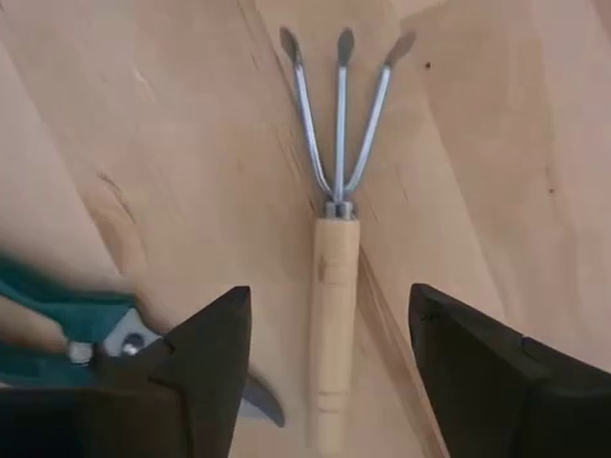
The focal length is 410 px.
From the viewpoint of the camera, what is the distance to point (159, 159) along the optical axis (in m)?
0.160

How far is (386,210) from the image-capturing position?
0.166m

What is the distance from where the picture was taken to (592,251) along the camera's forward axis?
17.2cm

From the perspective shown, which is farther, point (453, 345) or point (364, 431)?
point (364, 431)

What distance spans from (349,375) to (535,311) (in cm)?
8.3

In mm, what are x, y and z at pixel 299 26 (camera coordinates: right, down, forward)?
(-2, -76, 154)

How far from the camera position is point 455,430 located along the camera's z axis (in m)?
0.083

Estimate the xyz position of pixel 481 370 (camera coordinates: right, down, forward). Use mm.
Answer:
(31, 25, 73)

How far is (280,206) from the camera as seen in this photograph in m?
0.164

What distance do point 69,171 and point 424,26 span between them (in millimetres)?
148

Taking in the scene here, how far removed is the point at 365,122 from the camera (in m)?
0.160

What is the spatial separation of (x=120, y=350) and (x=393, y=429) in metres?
0.121

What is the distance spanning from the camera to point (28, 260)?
6.43 inches

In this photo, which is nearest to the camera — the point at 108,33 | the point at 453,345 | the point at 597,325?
the point at 453,345

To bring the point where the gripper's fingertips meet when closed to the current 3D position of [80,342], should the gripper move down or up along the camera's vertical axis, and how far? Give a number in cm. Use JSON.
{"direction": "down", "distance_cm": 2.7}

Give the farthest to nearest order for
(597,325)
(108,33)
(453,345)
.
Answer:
(597,325) → (108,33) → (453,345)

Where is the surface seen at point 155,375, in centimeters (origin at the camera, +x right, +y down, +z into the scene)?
(-2.2, 2.1, 5.9)

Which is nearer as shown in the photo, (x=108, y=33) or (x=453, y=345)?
(x=453, y=345)

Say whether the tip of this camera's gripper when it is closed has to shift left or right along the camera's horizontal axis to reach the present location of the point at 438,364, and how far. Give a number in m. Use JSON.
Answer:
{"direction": "right", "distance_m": 0.021}

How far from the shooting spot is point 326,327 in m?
0.163

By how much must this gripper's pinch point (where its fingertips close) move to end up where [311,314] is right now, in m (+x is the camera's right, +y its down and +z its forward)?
(-0.005, 0.016, 0.058)

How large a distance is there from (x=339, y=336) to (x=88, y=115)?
0.130 m

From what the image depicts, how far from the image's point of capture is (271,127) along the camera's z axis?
159mm

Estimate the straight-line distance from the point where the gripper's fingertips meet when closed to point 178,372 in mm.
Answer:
55

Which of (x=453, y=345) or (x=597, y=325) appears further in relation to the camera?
(x=597, y=325)

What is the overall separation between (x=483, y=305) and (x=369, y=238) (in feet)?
0.184

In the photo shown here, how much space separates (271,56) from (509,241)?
0.392ft
